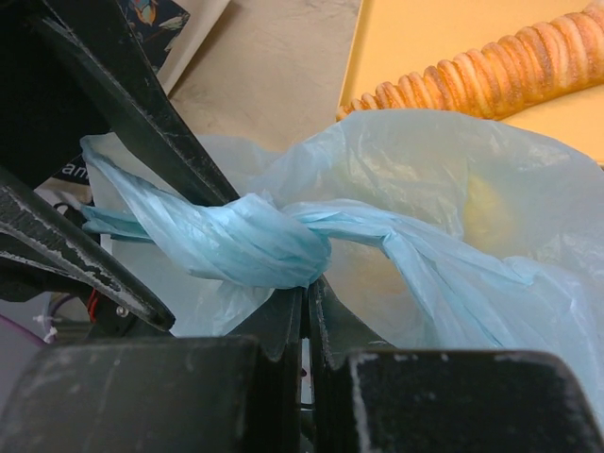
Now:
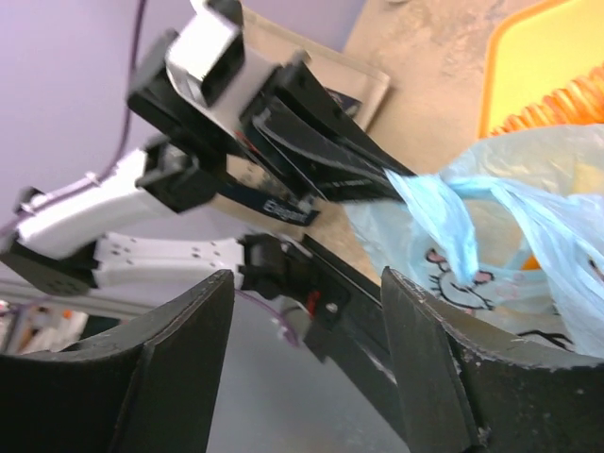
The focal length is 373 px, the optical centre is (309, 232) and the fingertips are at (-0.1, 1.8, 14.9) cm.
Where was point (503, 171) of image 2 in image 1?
[383, 169]
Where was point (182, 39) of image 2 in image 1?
out of view
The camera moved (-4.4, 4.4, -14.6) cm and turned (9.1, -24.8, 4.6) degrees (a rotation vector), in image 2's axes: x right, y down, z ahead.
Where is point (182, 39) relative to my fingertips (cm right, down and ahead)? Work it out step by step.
Same point in image 1: out of view, so can't triangulate
Estimated depth ≈ 19.8 cm
Right of the camera ≈ -6.8 cm
Down from the camera ≈ -10.4 cm
From the fingertips = (right, down, depth) − fingertips = (-6.8, -10.4, 19.8) − (-0.1, 1.8, 14.9) = (-6.7, -12.2, 4.9) cm
Between the fingers? no
